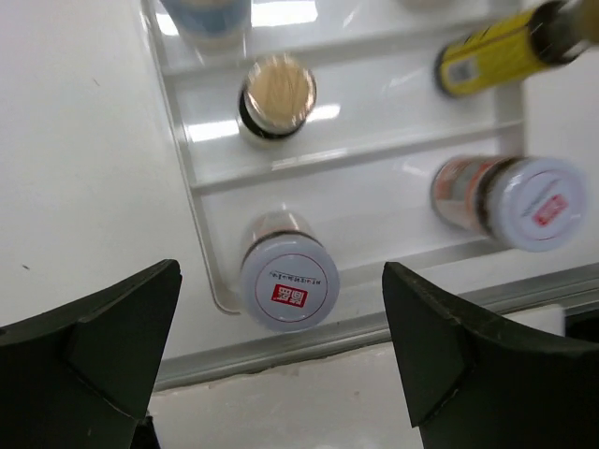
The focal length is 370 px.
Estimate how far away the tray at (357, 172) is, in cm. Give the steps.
Actual size ≈ 29.3 cm
Edge pixels: (181, 156), (522, 138)
Size in pixels = sqrt((522 - 181)^2 + (156 - 138)^2) = 341 px
Depth = focal length * actual size / size in pixels = 370 * 29.3 / 341 = 31.8 cm
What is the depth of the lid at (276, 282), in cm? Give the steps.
Actual size ≈ 5.9 cm
Edge pixels: (241, 282), (339, 282)
Size in pixels = 339 - 241 = 98 px
Depth = focal length * actual size / size in pixels = 370 * 5.9 / 98 = 22.3 cm
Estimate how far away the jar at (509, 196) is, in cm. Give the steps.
Actual size ≈ 5.9 cm
Edge pixels: (508, 246), (510, 157)
Size in pixels = sqrt((510 - 508)^2 + (246 - 157)^2) = 89 px
Depth = focal length * actual size / size in pixels = 370 * 5.9 / 89 = 24.5 cm
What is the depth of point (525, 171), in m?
0.23
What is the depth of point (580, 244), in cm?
34.9
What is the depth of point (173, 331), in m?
0.33
